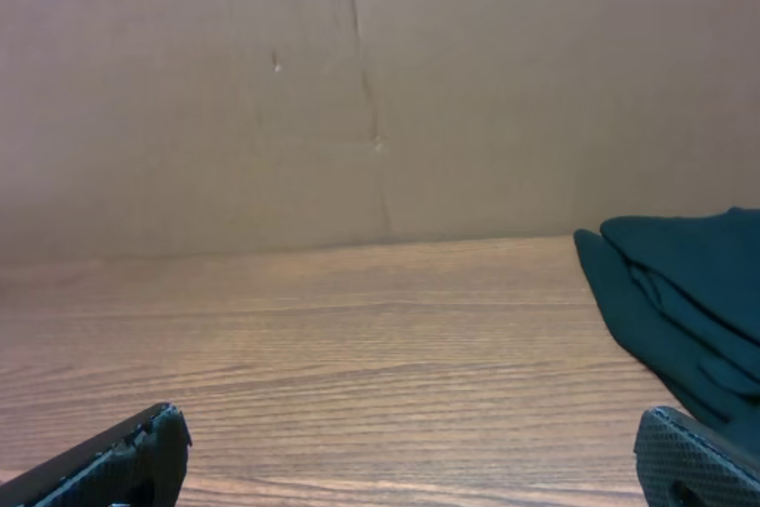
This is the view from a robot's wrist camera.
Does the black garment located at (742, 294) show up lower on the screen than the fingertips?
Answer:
No.
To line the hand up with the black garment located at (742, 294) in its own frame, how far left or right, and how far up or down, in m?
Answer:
The alignment correction needed for the black garment located at (742, 294) in the gripper frame is 0.287 metres right and 0.132 metres down.
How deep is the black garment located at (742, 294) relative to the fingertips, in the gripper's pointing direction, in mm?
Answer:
Depth-wise, along the approach, the black garment located at (742, 294) lies in front of the fingers by 293 millimetres.
